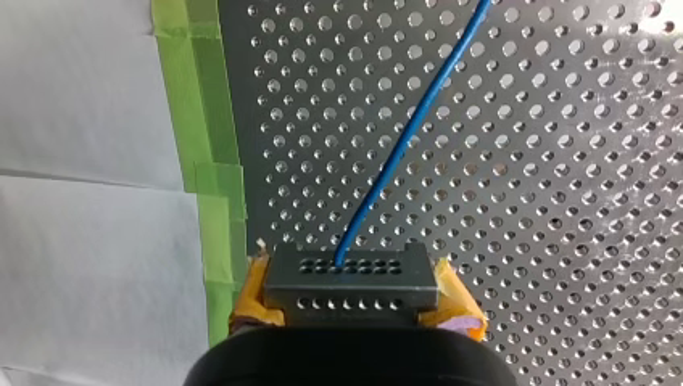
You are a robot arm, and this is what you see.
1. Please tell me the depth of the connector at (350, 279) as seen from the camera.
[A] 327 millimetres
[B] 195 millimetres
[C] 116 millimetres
C
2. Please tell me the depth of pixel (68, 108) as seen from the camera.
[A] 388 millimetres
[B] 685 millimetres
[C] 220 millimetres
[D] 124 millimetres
A
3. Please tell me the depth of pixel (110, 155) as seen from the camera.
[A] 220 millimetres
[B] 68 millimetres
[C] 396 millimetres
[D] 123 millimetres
C
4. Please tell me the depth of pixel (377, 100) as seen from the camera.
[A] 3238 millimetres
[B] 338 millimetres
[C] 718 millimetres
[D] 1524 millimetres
B
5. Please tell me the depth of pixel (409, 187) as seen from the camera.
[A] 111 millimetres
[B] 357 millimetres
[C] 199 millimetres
B
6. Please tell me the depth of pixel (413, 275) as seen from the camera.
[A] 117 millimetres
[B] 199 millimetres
A
